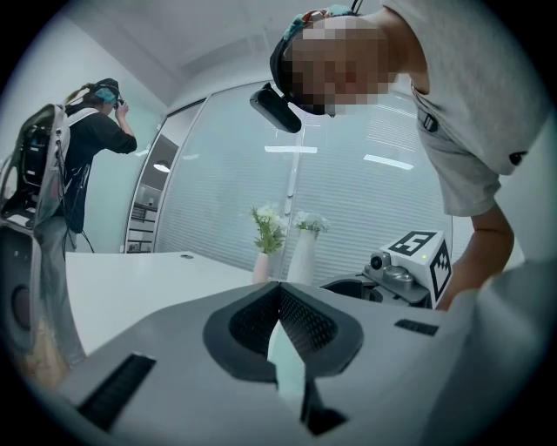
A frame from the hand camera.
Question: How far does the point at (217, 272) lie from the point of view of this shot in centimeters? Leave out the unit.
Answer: 50

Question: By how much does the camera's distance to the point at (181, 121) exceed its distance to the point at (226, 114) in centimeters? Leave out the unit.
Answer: 46

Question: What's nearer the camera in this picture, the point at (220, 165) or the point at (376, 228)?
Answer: point at (376, 228)

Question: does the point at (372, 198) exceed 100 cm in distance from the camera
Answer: No

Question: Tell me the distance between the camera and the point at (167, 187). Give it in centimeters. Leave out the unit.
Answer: 95

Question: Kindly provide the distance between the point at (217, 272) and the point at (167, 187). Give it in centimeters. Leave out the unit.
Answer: 103

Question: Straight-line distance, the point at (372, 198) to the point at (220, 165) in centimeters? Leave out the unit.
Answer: 99

